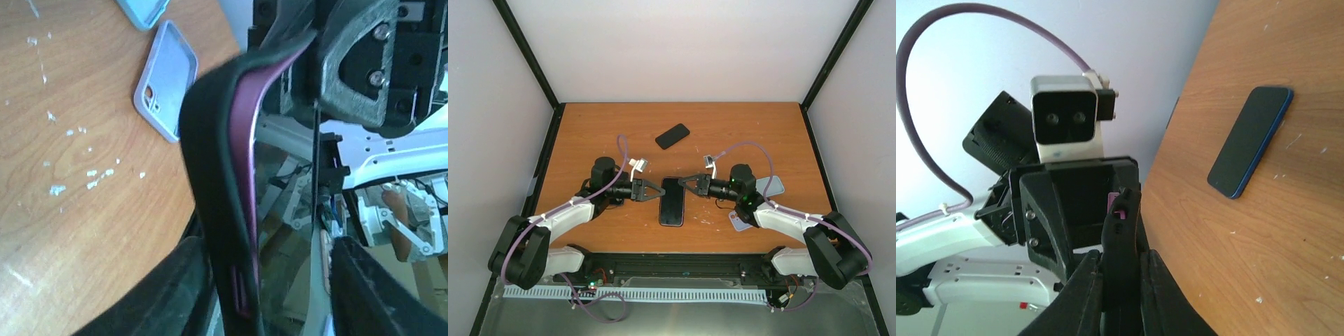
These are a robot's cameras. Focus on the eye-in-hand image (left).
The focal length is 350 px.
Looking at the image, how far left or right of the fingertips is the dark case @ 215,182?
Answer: 1.1 centimetres left.
